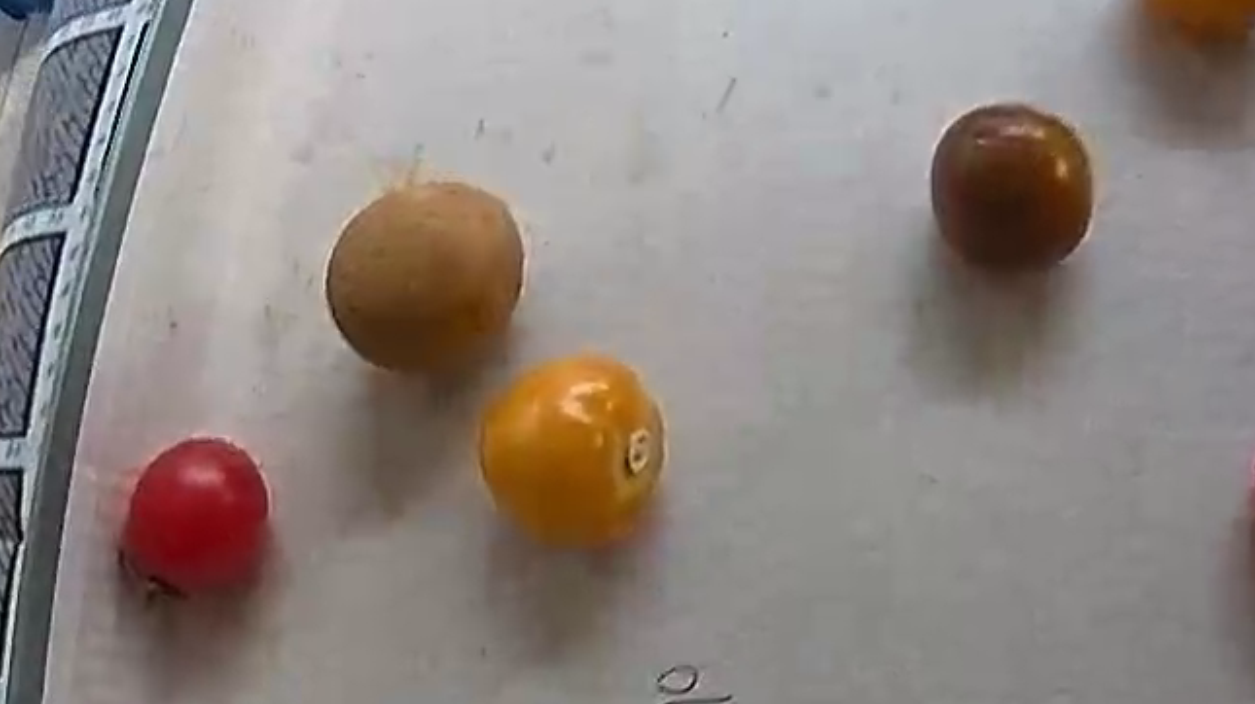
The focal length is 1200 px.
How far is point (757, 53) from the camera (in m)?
0.179
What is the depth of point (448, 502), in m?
0.167
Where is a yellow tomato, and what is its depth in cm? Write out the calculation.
Pixel: (567, 452)
Edges: (571, 356), (571, 545)
Apparent span = 545 − 356 = 189 px
Physical span ≈ 2.4 cm
Depth = focal length × physical span ÷ apparent span = 1200 × 2.4 ÷ 189 = 15.2 cm
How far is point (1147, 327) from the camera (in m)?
0.165
